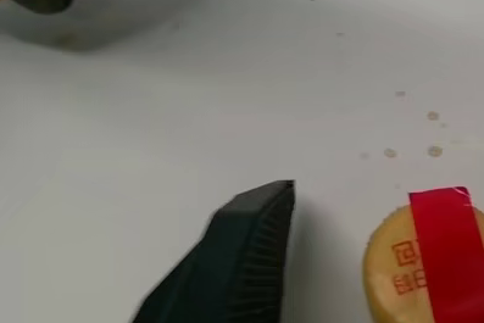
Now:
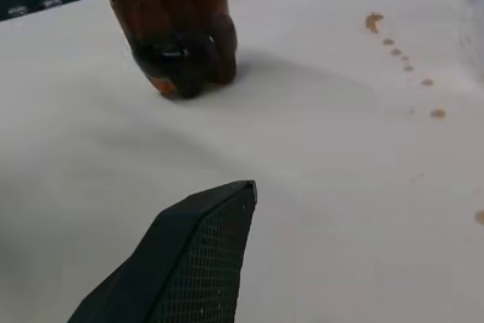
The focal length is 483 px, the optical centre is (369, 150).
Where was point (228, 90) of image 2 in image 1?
out of view
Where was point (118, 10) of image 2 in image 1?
out of view
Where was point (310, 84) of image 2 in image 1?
out of view
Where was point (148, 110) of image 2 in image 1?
out of view
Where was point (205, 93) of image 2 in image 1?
out of view
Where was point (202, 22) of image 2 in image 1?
out of view
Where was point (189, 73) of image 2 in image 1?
out of view
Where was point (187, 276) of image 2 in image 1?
on the gripper
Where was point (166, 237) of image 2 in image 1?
on the gripper
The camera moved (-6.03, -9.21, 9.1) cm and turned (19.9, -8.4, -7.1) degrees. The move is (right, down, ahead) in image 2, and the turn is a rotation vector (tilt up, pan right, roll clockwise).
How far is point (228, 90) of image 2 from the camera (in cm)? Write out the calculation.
In image 1: out of view, so can't triangulate
Depth by eye ≈ 30.1 cm
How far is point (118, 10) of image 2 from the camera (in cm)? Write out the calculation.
In image 1: out of view, so can't triangulate
Depth by eye ≈ 26.4 cm
